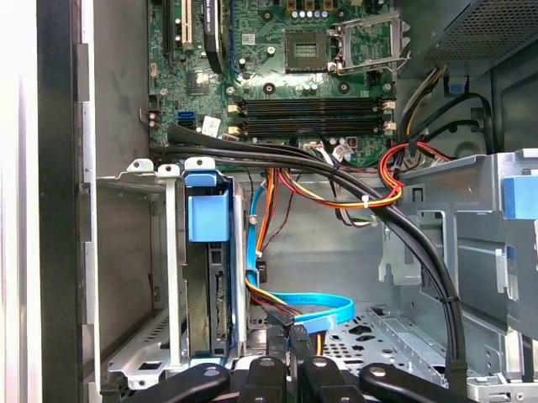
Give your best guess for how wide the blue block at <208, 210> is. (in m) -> approx. 0.023 m
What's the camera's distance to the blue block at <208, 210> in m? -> approx. 0.190 m
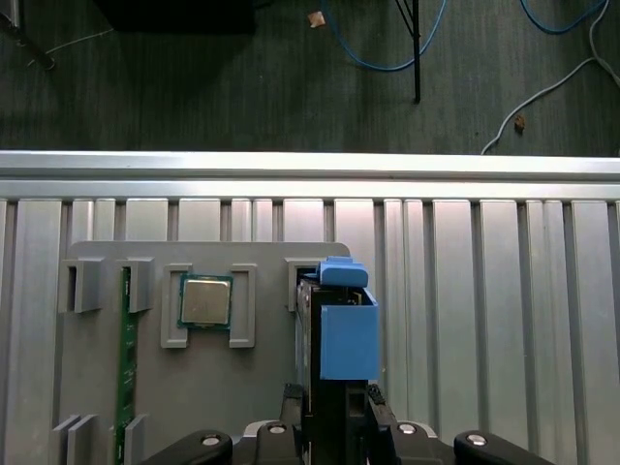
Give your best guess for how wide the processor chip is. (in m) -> approx. 0.034 m
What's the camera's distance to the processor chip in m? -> approx. 0.266 m
